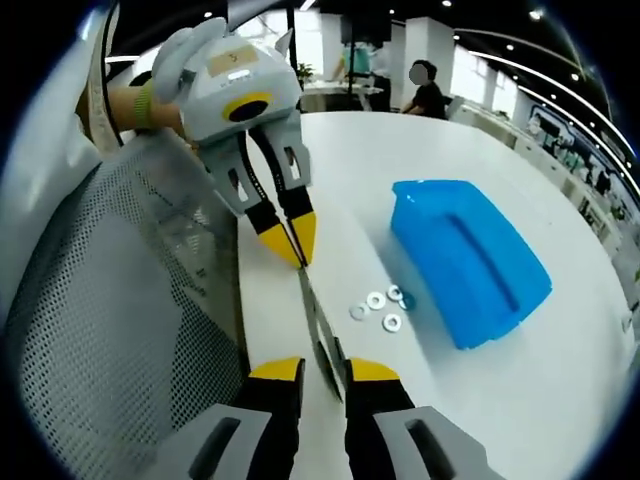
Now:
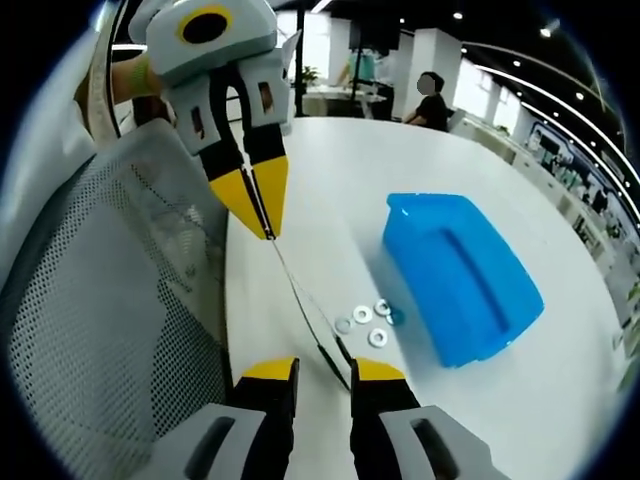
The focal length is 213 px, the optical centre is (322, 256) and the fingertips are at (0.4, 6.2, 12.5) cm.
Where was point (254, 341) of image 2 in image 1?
[270, 336]
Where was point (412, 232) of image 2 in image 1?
[419, 218]
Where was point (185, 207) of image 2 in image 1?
[192, 210]
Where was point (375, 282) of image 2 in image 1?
[386, 269]
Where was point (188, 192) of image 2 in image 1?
[192, 193]
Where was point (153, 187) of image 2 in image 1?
[159, 191]
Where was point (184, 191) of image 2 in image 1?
[188, 193]
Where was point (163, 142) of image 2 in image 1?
[166, 148]
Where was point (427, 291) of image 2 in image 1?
[437, 274]
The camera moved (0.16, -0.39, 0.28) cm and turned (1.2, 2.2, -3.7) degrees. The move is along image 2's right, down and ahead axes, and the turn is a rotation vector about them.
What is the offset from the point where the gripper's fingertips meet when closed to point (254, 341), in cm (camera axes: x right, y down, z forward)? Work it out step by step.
Same point in image 1: (270, 336)
Lens distortion: small
Corrected for the turn = (270, 336) rotated by (-1.2, -2.2, 3.7) degrees = (255, 338)
Shift in y = 338 − 341 = -3 px, too small to triangulate
Depth ≈ 14.9 cm
Right of the camera ≈ -5.3 cm
Down from the camera ≈ 6.5 cm
Offset = (right, down, depth) − fingertips = (-5.3, 6.5, 14.9) − (0.4, 6.2, 12.5) = (-5.7, 0.3, 2.4) cm
Between the fingers? no
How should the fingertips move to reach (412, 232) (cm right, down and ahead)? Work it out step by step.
Same point in image 1: (419, 218)
Lens distortion: small
Corrected for the turn = (419, 218) rotated by (-1.2, -2.2, 3.7) degrees = (411, 229)
Shift in y = 229 − 232 = -3 px, too small to triangulate
Depth ≈ 16.6 cm
Right of the camera ≈ 7.5 cm
Down from the camera ≈ -2.1 cm
Offset = (right, down, depth) − fingertips = (7.5, -2.1, 16.6) − (0.4, 6.2, 12.5) = (7.1, -8.3, 4.1) cm
Between the fingers? no
